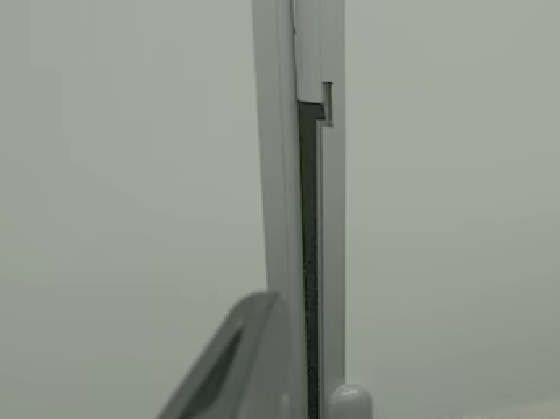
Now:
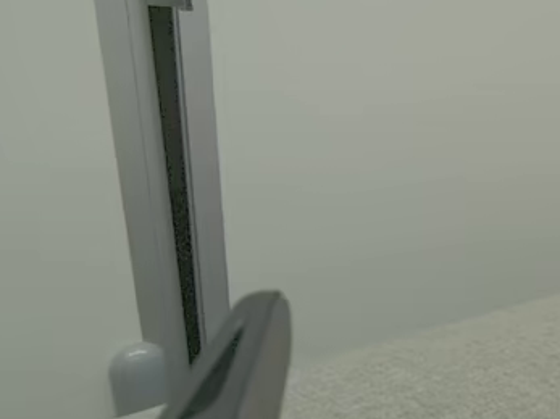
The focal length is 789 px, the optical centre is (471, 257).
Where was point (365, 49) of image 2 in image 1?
[469, 159]
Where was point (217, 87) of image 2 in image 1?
[346, 190]
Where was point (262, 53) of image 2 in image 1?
[384, 163]
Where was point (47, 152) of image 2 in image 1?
[210, 237]
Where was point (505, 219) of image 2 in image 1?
out of view
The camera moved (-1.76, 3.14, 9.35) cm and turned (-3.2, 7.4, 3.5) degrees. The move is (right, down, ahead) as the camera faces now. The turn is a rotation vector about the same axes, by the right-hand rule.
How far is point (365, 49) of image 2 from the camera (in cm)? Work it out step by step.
In image 1: (469, 159)
Lens distortion: small
Corrected for the turn = (469, 159) rotated by (3.2, -7.4, -3.5) degrees = (359, 116)
Parallax in y = 116 − 49 = 67 px
Pixels from centre = 116 − 257 = -141 px
Depth = (focal length × move down − pixels from centre × move ahead) ÷ parallax = (789 × 3.14 − (-141) × 9.35) ÷ 67 = (2477.46 − (-1318.35)) ÷ 67 = 3795.81 ÷ 67 = 56.7 cm
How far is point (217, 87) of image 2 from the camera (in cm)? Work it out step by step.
In image 1: (346, 190)
Lens distortion: small
Corrected for the turn = (346, 190) rotated by (3.2, -7.4, -3.5) degrees = (232, 154)
Parallax in y = 154 − 87 = 67 px
Pixels from centre = 154 − 257 = -103 px
Depth = (focal length × move down − pixels from centre × move ahead) ÷ parallax = (789 × 3.14 − (-103) × 9.35) ÷ 67 = (2477.46 − (-963.05)) ÷ 67 = 3440.51 ÷ 67 = 51.4 cm
